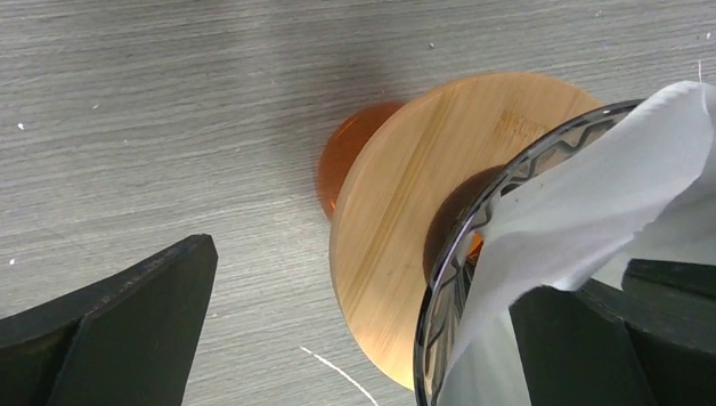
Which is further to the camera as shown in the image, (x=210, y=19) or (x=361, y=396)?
(x=361, y=396)

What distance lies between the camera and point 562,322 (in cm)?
10.3

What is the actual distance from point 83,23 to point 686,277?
272mm

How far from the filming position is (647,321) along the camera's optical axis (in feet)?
0.274

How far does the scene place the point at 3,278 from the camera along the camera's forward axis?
0.264 metres

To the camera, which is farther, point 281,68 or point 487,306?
point 281,68

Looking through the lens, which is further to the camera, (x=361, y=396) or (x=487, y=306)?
(x=361, y=396)

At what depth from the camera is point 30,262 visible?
26.5 centimetres

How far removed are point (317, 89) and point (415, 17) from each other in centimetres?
7.1

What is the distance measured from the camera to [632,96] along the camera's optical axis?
33.3 cm

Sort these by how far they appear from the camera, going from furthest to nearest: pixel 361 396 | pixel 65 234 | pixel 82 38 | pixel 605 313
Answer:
pixel 361 396 → pixel 65 234 → pixel 82 38 → pixel 605 313

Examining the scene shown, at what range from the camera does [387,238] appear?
0.158 m

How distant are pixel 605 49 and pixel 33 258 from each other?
1.202ft

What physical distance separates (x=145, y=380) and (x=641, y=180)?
0.109 m

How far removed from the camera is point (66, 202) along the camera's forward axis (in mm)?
262

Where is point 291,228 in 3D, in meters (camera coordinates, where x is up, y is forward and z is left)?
(-0.015, 0.296, 0.040)

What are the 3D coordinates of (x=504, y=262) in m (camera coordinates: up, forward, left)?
(-0.013, 0.105, -0.031)

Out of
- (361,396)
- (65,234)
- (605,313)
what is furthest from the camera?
(361,396)

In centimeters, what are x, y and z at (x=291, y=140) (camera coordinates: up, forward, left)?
(3.6, 28.3, 3.8)

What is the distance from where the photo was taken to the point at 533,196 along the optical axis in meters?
0.109

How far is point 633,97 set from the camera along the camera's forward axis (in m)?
0.333

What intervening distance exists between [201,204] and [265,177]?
3.9 cm

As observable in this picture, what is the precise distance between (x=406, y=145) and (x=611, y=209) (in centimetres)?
6.8
